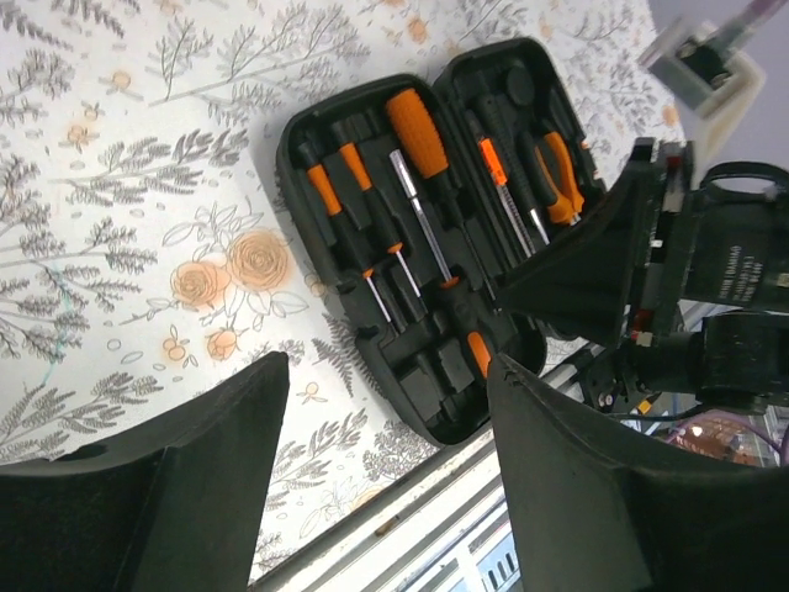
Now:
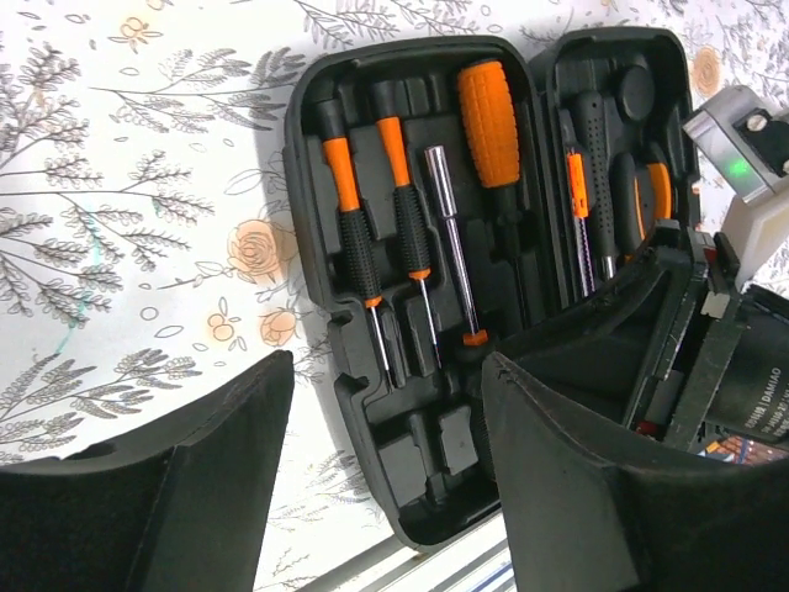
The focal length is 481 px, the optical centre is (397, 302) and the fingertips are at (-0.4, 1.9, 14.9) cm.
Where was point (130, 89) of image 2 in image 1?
[78, 178]
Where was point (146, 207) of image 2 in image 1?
[101, 263]
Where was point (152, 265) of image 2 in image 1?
[111, 307]
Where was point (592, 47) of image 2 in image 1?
[475, 62]
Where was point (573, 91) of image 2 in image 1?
[472, 96]
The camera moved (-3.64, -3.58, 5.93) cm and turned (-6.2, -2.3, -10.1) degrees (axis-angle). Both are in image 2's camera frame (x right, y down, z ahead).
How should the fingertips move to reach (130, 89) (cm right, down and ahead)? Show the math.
Match in image 1: (78, 178)
Lens distortion: small
Corrected for the turn = (78, 178) rotated by (6.2, 2.3, 10.1) degrees = (124, 71)
Shift in y = 71 − 89 = -18 px
Pixels from centre = 71 − 302 = -231 px
Depth = (focal length × move down − pixels from centre × move ahead) / shift = (481 × (-3.58) − (-231) × 5.93) / (-18) = (-1721.98 − (-1369.83)) / (-18) = -352.15 / (-18) = 19.6 cm
Right of the camera ≈ -11.0 cm
Down from the camera ≈ -8.8 cm
Offset = (right, down, depth) − fingertips = (-11.0, -8.8, 19.6) − (-0.4, 1.9, 14.9) = (-10.6, -10.7, 4.7) cm
Between the fingers? no
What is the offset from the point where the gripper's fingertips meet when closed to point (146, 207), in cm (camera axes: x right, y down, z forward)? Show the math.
Match in image 1: (101, 263)
Lens distortion: small
Corrected for the turn = (101, 263) rotated by (6.2, 2.3, 10.1) degrees = (137, 162)
Shift in y = 162 − 207 = -45 px
Pixels from centre = 162 − 302 = -140 px
Depth = (focal length × move down − pixels from centre × move ahead) / shift = (481 × (-3.58) − (-140) × 5.93) / (-45) = (-1721.98 − (-830.2)) / (-45) = -891.78 / (-45) = 19.8 cm
Right of the camera ≈ -10.5 cm
Down from the camera ≈ -3.9 cm
Offset = (right, down, depth) − fingertips = (-10.5, -3.9, 19.8) − (-0.4, 1.9, 14.9) = (-10.1, -5.8, 4.9) cm
Between the fingers? no
